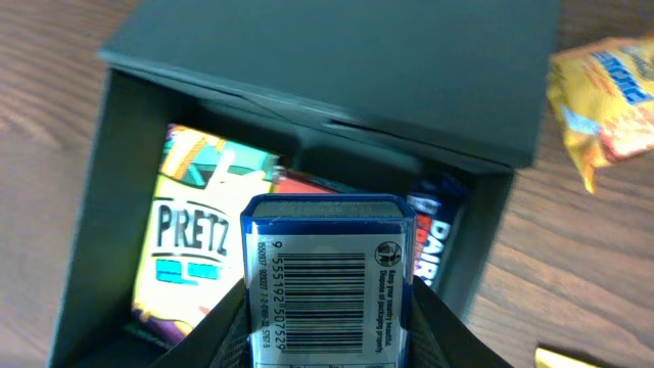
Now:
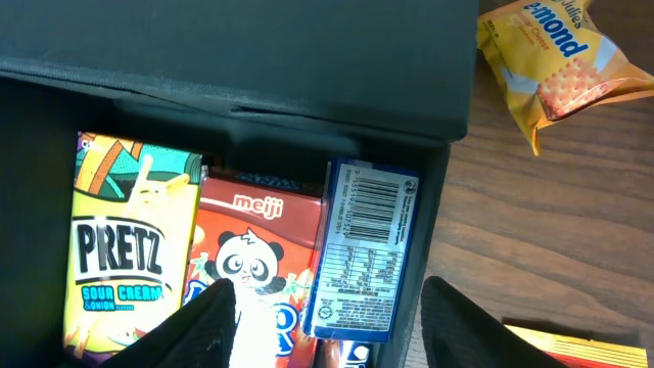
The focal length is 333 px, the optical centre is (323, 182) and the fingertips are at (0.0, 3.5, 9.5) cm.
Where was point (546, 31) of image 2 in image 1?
[611, 78]
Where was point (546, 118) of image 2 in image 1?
[604, 158]
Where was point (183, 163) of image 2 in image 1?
[260, 161]
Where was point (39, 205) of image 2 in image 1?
[132, 184]
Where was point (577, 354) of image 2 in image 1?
out of view
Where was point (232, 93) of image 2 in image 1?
[330, 108]
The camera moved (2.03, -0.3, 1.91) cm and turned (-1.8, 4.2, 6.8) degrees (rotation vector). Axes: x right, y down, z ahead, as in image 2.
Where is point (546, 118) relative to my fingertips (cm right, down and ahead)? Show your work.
In image 1: (604, 158)
Lens distortion: small, but the shift is too small to rely on once the turn is undone
Depth ≈ 14.7 cm
Right of the camera = (x − centre x) × depth / focal length = (546 − 323) × 14.7 / 333 = 9.8 cm
Down from the camera = (y − centre y) × depth / focal length = (118 − 182) × 14.7 / 333 = -2.8 cm
Offset = (right, down, depth) − fingertips = (9.8, -2.8, 14.7) − (0.0, 3.5, 9.5) = (9.8, -6.3, 5.2) cm
Would closing now pinch that exact spot? no
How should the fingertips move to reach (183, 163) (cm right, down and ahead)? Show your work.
In image 1: (260, 161)
Lens distortion: small
Without the rotation = (260, 161) rotated by (1.8, -4.2, -6.8) degrees = (231, 159)
Disparity in x = 231 − 183 = 48 px
Pixels from centre = 231 − 323 = -92 px
Depth = (focal length × move right − pixels from centre × move ahead) / disparity = (333 × 2.03 − (-92) × 1.91) / 48 = (675.99 − (-175.72)) / 48 = 851.71 / 48 = 17.7 cm
Right of the camera = (x − centre x) × depth / focal length = (183 − 323) × 17.7 / 333 = -7.4 cm
Down from the camera = (y − centre y) × depth / focal length = (163 − 182) × 17.7 / 333 = -1.0 cm
Offset = (right, down, depth) − fingertips = (-7.4, -1.0, 17.7) − (0.0, 3.5, 9.5) = (-7.4, -4.5, 8.2) cm
Would closing now pinch that exact spot? no
